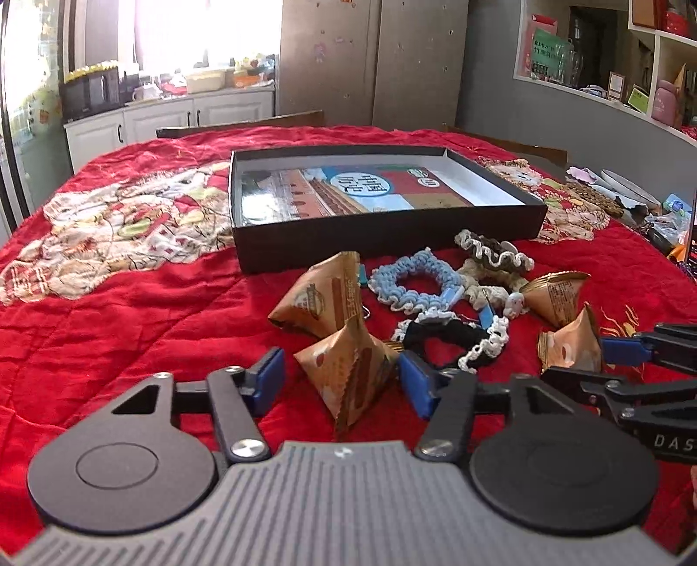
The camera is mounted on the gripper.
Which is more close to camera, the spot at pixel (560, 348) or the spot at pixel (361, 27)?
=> the spot at pixel (560, 348)
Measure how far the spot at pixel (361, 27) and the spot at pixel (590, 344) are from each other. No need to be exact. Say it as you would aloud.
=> one thousand five hundred forty-two millimetres
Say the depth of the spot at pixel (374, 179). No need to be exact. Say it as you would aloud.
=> four hundred five millimetres
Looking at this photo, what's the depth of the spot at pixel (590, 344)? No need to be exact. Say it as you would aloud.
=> one hundred fifty-three millimetres
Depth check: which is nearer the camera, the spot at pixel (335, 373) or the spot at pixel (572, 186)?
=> the spot at pixel (335, 373)
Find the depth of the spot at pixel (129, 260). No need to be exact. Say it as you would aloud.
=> two hundred forty-four millimetres
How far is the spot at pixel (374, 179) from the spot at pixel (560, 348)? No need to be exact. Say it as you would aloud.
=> three hundred eight millimetres
